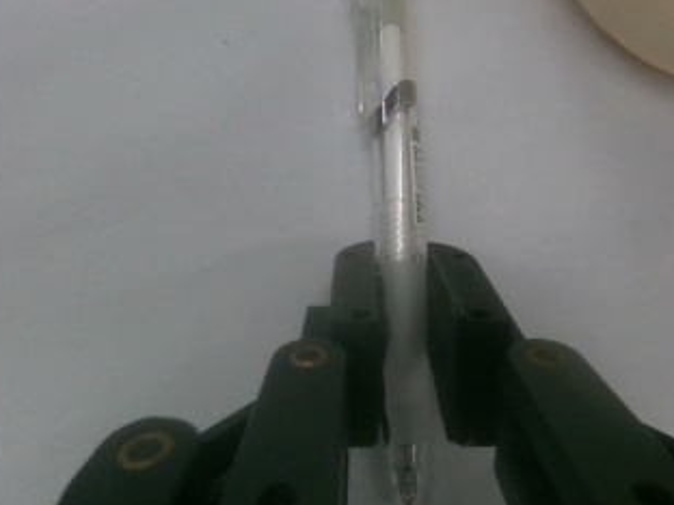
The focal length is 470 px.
How far is point column 392, row 158 from where the picture was taken (millimeters)?
109 mm.
What's the range from the camera to point column 616, row 326 (millimeters)?
110 mm.
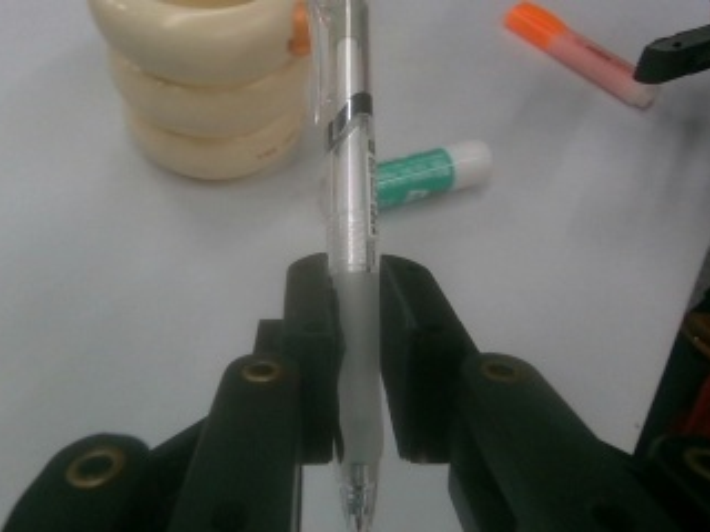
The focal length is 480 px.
How far is the orange-capped marker near column 577, row 49 from where the picture was taken (millimeters)?
363 mm.
What's the range from the camera to point column 149, row 85 (millimeters)?
210 mm.
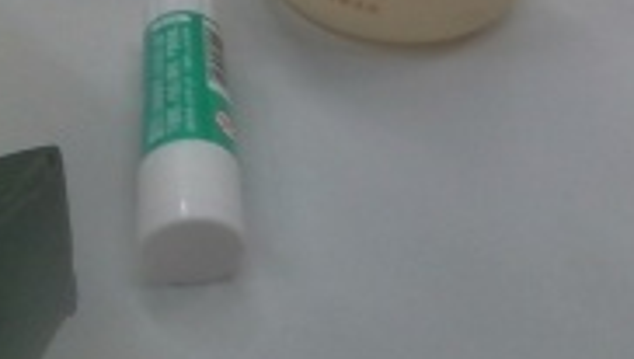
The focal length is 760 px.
How far is the glue stick near column 189, row 127 from where the picture was taken (millimeters)?
195 mm.
What's the range from the camera to point column 426, row 231 (millimeters)?
209 mm.
